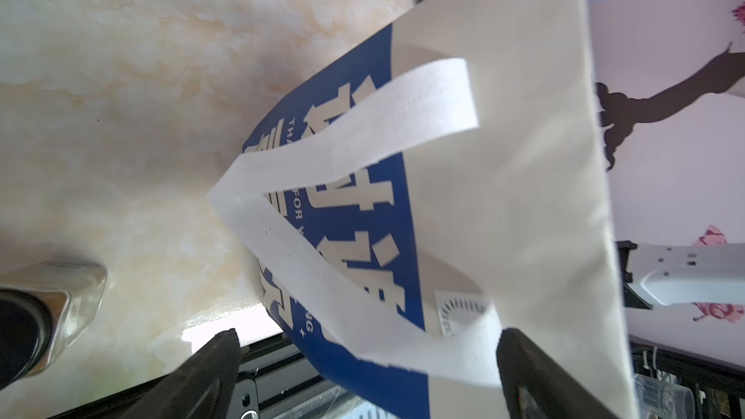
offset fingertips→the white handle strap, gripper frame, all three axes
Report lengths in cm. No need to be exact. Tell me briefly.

Looks like 2 centimetres to the right, 7 centimetres up and 4 centimetres forward.

